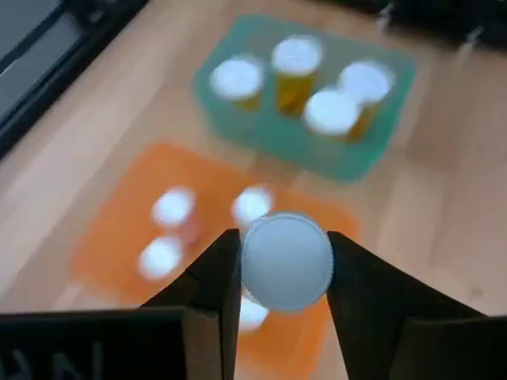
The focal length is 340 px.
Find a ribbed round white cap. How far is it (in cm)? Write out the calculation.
Pixel: (237, 77)
Endpoints: (210, 78), (263, 78)
Size in the image = 263 - 210 = 53 px
Physical size ~ 4.9 cm
Depth = focal length * physical size / size in the image = 340 * 4.9 / 53 = 31.4 cm
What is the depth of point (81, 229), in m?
0.323
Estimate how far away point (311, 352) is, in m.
0.272
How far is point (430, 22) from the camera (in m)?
0.419
